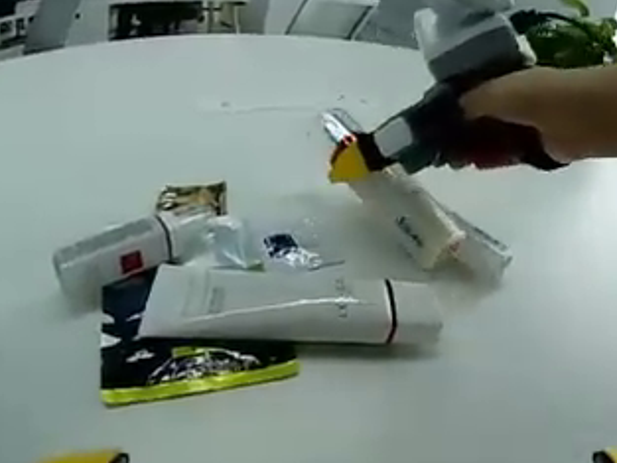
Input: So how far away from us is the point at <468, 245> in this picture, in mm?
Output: That's 329 millimeters.
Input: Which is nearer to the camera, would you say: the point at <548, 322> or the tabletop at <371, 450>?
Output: Going with the tabletop at <371, 450>.
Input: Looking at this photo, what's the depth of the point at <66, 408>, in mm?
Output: It's 192 millimeters away.
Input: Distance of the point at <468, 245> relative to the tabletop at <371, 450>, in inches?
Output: They're about 7.7 inches apart.
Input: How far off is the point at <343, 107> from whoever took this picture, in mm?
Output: Around 641 millimeters.
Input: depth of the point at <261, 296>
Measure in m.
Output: That's 0.256 meters.
